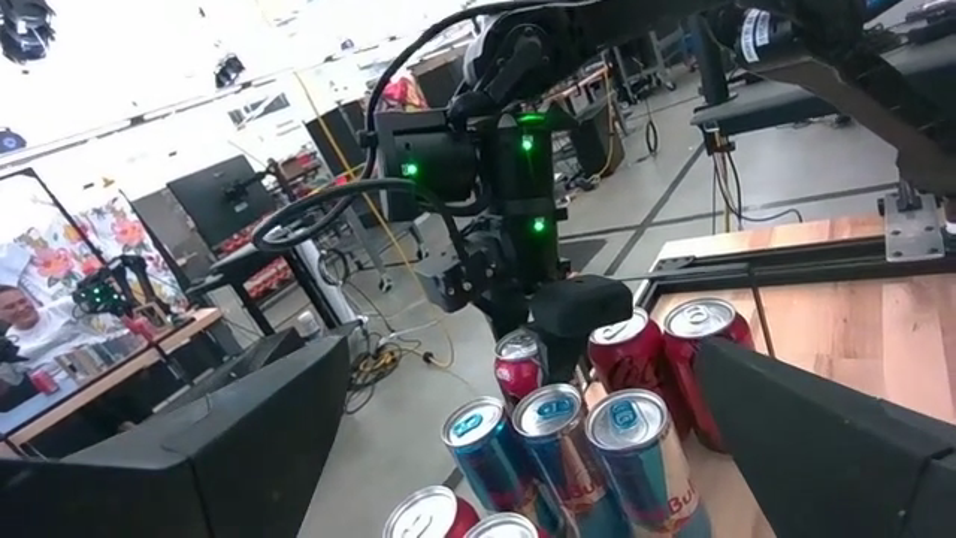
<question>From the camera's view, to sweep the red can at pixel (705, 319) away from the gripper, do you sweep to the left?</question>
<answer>No.</answer>
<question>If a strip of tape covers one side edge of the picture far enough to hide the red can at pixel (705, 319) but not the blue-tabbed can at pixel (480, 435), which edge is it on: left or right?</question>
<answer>Right.</answer>
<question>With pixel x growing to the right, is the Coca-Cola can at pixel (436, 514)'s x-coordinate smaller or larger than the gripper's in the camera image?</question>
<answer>Smaller.</answer>
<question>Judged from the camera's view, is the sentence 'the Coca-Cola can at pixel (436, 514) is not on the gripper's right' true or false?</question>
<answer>True.</answer>
